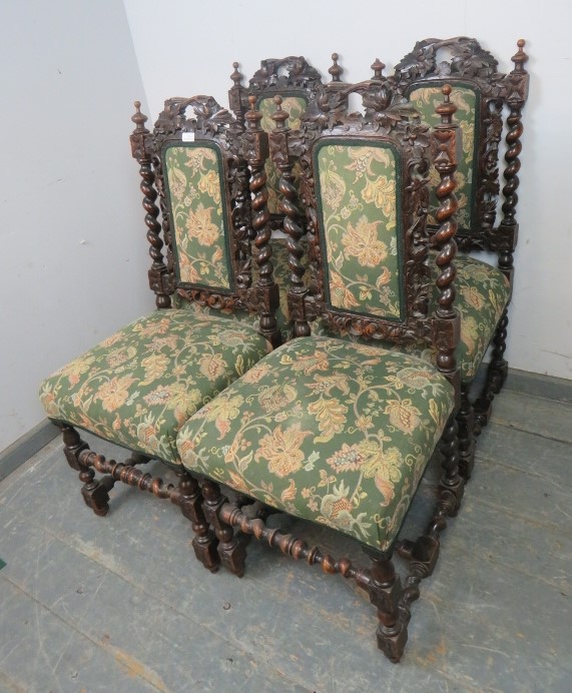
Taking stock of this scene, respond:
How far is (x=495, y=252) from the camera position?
1.80m

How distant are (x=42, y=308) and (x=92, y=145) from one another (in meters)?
0.61

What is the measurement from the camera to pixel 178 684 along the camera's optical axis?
1.29 metres

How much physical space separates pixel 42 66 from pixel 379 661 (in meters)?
1.97

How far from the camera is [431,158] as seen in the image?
1224 millimetres

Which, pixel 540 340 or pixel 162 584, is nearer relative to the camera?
pixel 162 584

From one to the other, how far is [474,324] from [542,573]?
628 millimetres

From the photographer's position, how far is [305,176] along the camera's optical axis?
4.61 ft

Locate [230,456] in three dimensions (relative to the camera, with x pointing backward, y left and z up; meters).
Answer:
(-1.24, 0.12, -0.23)

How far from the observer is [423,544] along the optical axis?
4.63 feet

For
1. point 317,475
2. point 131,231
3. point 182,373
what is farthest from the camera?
point 131,231

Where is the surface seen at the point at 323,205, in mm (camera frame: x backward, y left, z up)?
(-1396, -89, 338)

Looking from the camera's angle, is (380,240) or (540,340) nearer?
(380,240)

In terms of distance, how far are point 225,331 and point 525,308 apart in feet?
3.22

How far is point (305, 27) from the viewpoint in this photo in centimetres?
180

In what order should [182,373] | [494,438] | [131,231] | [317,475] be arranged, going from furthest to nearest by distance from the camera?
[131,231] > [494,438] > [182,373] > [317,475]

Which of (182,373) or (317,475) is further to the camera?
(182,373)

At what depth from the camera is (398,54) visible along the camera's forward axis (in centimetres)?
169

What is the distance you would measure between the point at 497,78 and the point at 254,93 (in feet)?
2.62

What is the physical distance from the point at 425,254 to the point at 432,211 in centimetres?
47

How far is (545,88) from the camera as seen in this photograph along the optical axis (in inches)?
61.0

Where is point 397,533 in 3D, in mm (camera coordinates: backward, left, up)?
(-1130, -216, -364)

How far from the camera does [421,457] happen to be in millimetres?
1183
